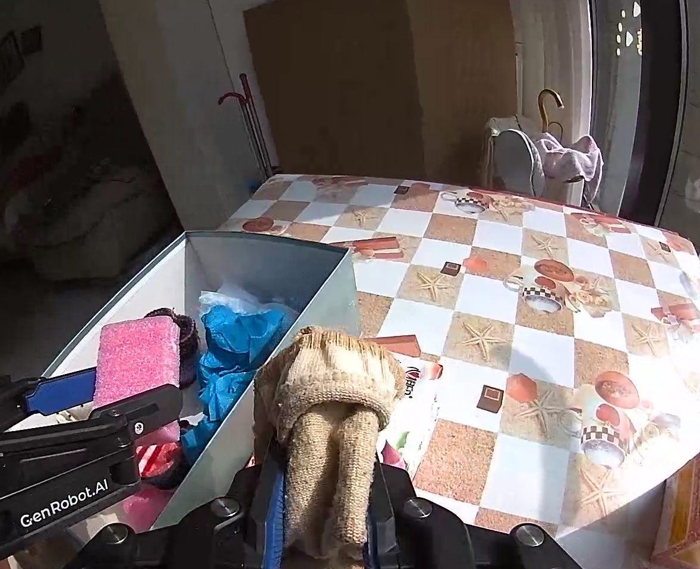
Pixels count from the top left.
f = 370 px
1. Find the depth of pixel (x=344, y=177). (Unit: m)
0.640
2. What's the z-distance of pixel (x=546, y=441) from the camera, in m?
0.245
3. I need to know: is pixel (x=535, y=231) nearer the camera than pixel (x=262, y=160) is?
Yes.
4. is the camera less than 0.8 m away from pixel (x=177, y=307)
Yes.
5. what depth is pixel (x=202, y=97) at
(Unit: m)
1.136
